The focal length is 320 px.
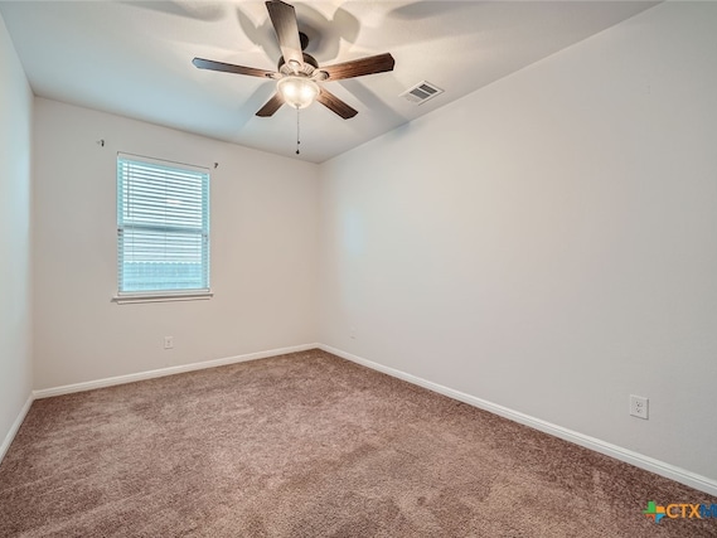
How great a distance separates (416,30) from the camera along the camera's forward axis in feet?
6.70

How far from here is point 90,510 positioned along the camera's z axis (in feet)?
4.91

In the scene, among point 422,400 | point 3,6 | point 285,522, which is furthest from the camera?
point 422,400

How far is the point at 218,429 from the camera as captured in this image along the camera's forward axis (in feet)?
7.56

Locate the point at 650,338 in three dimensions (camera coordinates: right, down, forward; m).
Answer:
(1.66, 0.39, 1.90)

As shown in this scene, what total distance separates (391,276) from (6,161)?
312 centimetres

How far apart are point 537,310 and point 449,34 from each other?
1.96 m

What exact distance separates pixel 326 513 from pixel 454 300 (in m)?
1.92

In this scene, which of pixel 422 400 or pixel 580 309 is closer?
pixel 580 309

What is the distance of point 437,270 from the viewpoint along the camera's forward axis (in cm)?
305

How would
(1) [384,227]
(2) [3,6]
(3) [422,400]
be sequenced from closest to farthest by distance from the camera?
(2) [3,6], (3) [422,400], (1) [384,227]

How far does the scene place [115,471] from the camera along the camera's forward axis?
5.89 ft

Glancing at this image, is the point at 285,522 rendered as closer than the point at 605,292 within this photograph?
Yes

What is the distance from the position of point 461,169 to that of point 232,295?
2888mm

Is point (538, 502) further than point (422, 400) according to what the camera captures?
No

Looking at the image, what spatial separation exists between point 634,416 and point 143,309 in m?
4.09

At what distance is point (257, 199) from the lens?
4.05m

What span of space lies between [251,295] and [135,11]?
2.85 meters

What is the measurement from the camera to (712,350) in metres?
1.72

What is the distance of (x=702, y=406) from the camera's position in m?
1.75

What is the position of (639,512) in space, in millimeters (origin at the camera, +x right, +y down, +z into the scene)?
(1329, 1154, 1583)

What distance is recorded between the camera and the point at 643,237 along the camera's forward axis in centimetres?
193

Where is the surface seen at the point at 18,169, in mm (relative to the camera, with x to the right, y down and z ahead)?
(-2461, -719, 2248)
